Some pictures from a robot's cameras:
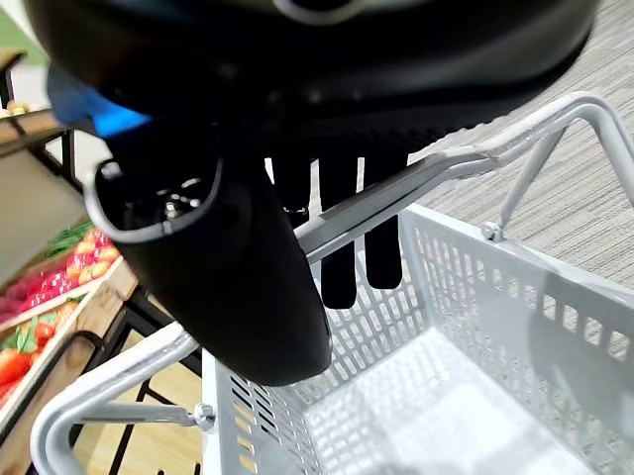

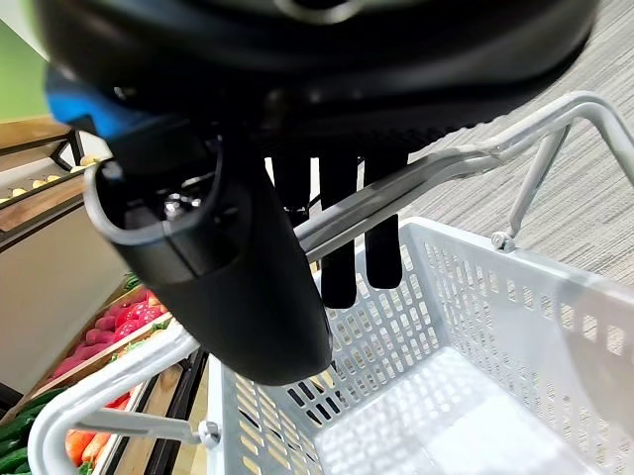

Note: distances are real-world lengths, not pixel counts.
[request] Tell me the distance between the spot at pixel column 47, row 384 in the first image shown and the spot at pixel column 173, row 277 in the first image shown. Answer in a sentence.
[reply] Measured in 3D, the distance from the spot at pixel column 47, row 384 in the first image shown to the spot at pixel column 173, row 277 in the first image shown is 563 millimeters.
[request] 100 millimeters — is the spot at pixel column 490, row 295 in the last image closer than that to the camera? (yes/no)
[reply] no
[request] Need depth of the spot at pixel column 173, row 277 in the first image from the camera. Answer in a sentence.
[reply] The distance between the camera and the spot at pixel column 173, row 277 in the first image comes out to 61 millimeters.
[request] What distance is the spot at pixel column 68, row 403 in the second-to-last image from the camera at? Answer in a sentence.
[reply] From the lens, the spot at pixel column 68, row 403 in the second-to-last image is about 89 millimeters away.
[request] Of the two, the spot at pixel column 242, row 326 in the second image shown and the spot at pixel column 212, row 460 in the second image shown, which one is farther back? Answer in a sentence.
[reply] Checking the spot at pixel column 242, row 326 in the second image shown against the spot at pixel column 212, row 460 in the second image shown, the farther from the camera turns out to be the spot at pixel column 212, row 460 in the second image shown.
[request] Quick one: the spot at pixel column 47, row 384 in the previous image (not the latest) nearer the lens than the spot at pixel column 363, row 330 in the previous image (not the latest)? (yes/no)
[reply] no
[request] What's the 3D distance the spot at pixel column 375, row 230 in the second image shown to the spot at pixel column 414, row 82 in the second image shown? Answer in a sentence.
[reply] The spot at pixel column 375, row 230 in the second image shown and the spot at pixel column 414, row 82 in the second image shown sit about 78 millimeters from each other.
